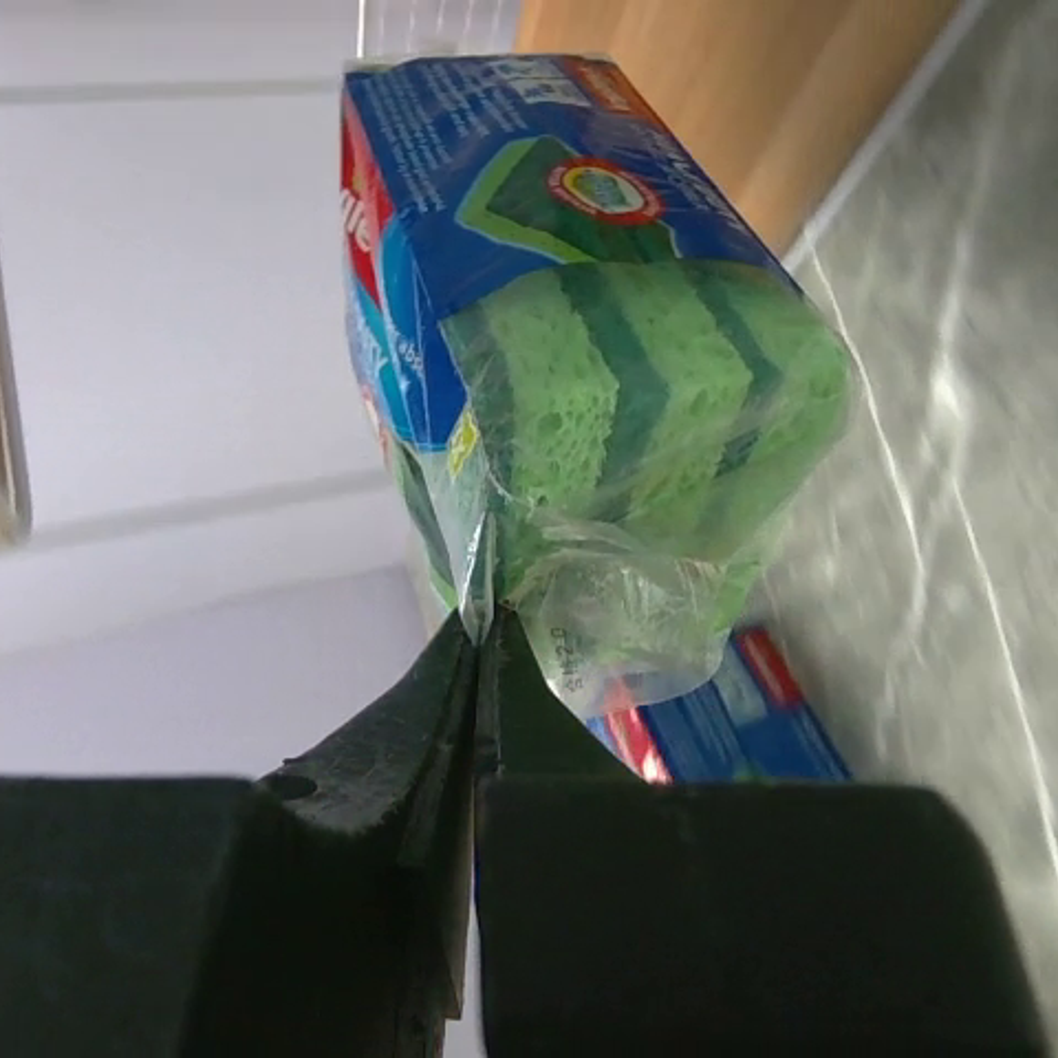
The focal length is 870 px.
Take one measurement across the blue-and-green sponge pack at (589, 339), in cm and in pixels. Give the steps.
True span ≈ 12.8 cm
Endpoints: (478, 59), (717, 661)
Span in pixels = √((717 - 478)² + (661 - 59)²) = 648 px
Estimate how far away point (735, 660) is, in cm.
30.8
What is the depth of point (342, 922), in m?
0.049
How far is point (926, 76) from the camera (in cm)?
20.4
